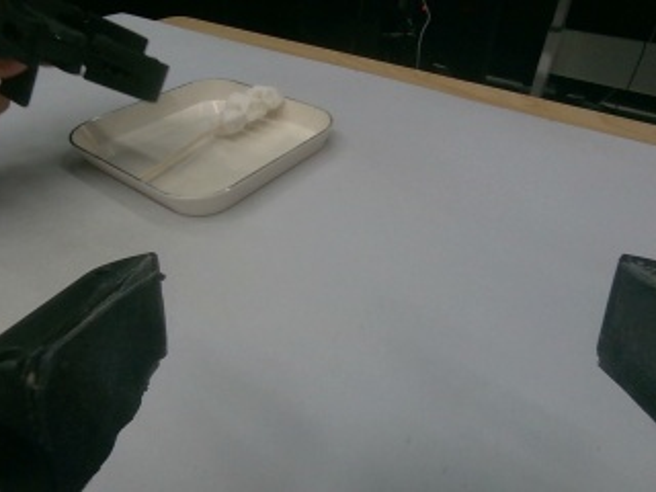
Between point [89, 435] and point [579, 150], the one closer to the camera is point [89, 435].
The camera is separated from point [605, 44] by 54 inches.
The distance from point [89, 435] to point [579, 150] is 15 inches.
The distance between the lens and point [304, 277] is 9 inches.
